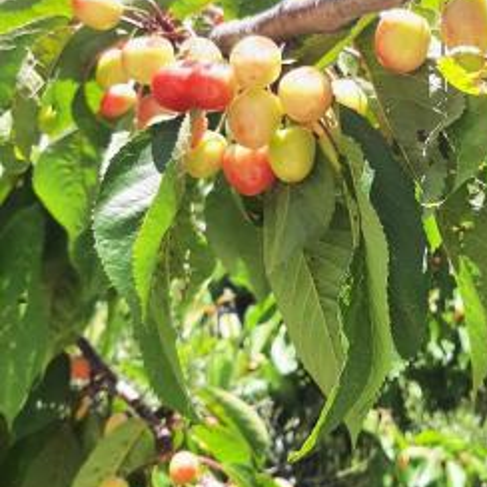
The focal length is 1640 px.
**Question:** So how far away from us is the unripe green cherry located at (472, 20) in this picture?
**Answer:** Approximately 40.7 centimeters.

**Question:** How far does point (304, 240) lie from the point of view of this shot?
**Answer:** 44.6 centimeters or so.

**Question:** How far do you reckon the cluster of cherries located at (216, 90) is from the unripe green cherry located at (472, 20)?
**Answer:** 8.4 centimeters

